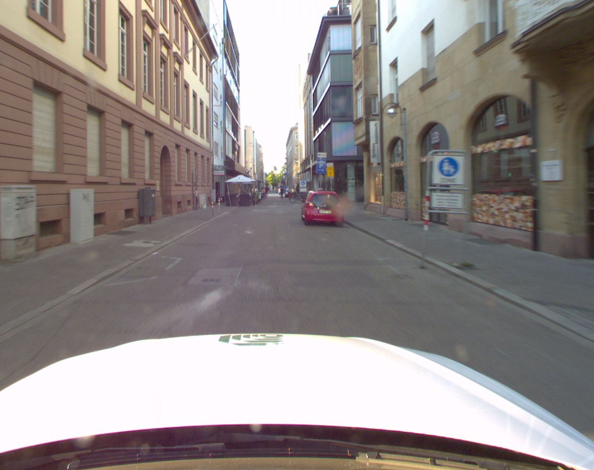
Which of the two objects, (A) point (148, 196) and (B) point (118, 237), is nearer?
(B) point (118, 237)

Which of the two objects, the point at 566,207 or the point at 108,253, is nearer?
the point at 566,207

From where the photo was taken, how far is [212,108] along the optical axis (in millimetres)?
34801

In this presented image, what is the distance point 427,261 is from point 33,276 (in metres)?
7.77

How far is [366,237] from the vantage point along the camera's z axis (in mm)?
13315

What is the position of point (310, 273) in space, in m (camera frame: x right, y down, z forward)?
(0.20, 0.68, 7.53)

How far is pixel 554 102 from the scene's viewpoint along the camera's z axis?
327 inches

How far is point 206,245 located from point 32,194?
180 inches

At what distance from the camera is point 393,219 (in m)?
18.3

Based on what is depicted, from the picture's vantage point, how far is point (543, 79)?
817cm

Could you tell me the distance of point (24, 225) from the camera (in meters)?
7.66

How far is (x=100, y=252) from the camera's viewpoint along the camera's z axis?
9255 millimetres

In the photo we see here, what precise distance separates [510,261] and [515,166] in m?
3.91

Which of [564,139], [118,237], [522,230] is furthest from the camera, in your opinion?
[118,237]

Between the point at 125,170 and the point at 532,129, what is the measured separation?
13092 mm

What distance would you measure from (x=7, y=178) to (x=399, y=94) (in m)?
15.6

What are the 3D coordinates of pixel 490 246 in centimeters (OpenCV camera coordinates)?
(454, 20, 1025)

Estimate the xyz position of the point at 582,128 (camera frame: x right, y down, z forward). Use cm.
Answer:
(537, -206, 812)

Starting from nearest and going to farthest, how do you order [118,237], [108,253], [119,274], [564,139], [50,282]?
[50,282]
[119,274]
[564,139]
[108,253]
[118,237]

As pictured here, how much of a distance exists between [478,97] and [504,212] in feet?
10.4

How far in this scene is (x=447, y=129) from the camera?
1326 centimetres

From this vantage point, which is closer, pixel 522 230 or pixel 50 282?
pixel 50 282

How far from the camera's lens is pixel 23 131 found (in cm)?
794
